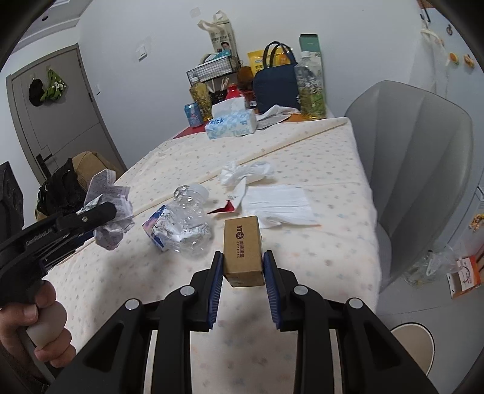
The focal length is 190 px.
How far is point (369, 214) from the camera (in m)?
0.212
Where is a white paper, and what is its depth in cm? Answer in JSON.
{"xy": [279, 204], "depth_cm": 25.7}
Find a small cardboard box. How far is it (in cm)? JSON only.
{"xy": [242, 249], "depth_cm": 11.9}
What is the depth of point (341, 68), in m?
0.632
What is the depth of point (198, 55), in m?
0.785
